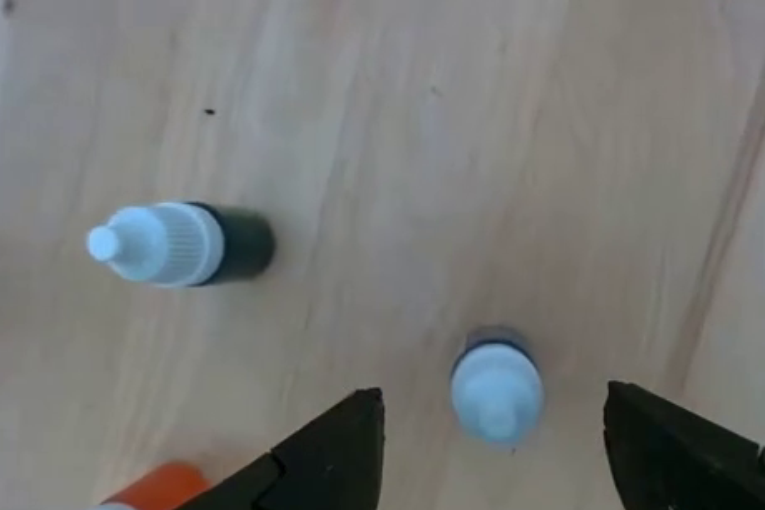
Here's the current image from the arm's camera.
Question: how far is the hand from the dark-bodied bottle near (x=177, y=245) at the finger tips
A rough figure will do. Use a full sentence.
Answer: The dark-bodied bottle near (x=177, y=245) sits 68 mm from the gripper's fingertips.

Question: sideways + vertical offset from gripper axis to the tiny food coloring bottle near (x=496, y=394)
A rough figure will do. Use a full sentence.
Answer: The in-plane displacement between the gripper axis and the tiny food coloring bottle near (x=496, y=394) amounts to 0 mm to the right and 6 mm up.

